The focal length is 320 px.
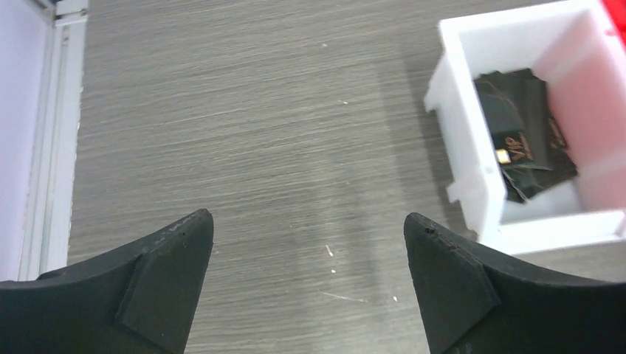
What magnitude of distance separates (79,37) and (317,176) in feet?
1.10

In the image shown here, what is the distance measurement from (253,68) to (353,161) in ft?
0.48

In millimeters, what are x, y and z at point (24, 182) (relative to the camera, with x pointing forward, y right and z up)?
(342, -312, -4)

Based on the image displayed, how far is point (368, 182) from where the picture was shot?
29.2 centimetres

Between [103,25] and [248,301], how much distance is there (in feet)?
1.18

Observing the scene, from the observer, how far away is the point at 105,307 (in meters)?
0.07

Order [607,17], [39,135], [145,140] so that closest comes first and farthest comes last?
[607,17] → [145,140] → [39,135]

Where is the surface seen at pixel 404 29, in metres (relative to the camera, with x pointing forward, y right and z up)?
(0.336, 0.098, 0.159)

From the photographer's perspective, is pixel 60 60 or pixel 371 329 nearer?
pixel 371 329

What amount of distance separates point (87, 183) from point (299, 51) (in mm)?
253

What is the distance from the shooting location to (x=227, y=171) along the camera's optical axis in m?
0.31

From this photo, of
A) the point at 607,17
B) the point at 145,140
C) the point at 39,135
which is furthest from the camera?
the point at 39,135

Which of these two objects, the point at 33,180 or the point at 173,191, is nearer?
the point at 173,191

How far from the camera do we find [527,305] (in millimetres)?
64

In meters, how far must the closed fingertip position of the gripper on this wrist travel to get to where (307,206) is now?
0.14

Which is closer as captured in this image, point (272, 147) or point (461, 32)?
point (461, 32)

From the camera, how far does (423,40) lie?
12.99 inches

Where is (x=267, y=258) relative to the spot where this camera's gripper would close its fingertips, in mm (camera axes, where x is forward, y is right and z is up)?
(131, -37, -52)

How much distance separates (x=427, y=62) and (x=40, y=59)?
0.44 meters

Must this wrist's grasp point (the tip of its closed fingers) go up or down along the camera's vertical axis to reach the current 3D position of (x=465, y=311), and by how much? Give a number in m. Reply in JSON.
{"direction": "down", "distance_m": 0.020}

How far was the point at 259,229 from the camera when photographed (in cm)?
28.8

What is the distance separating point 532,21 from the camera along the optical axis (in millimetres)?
245

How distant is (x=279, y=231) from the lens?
286 mm

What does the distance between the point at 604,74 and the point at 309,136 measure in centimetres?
23.4

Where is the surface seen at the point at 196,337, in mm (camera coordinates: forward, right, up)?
(266, -98, -133)

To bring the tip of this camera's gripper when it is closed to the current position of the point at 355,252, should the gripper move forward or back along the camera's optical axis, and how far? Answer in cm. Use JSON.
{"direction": "forward", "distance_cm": 12.6}

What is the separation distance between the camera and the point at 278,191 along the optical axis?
29.7cm
